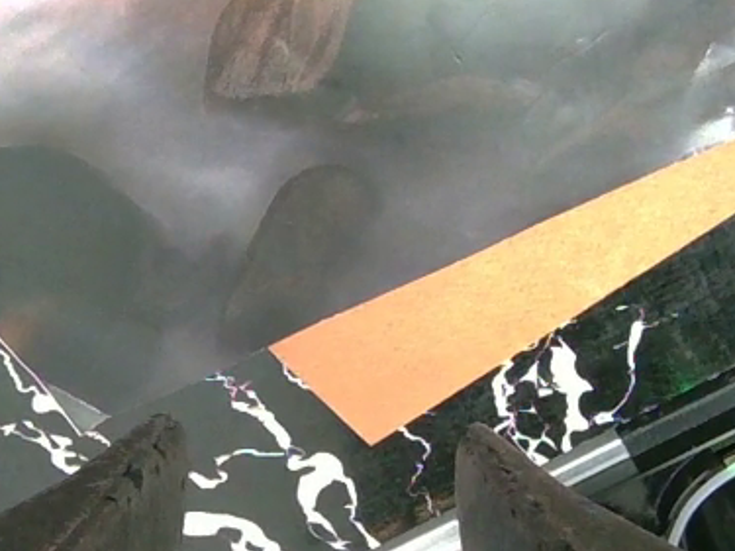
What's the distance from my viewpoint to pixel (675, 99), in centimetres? 22.6 centimetres
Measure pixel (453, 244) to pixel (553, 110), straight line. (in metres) 0.044 metres
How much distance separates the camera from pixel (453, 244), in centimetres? 23.9 centimetres
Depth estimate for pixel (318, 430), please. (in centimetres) 27.1 centimetres
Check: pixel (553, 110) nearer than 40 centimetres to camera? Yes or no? yes
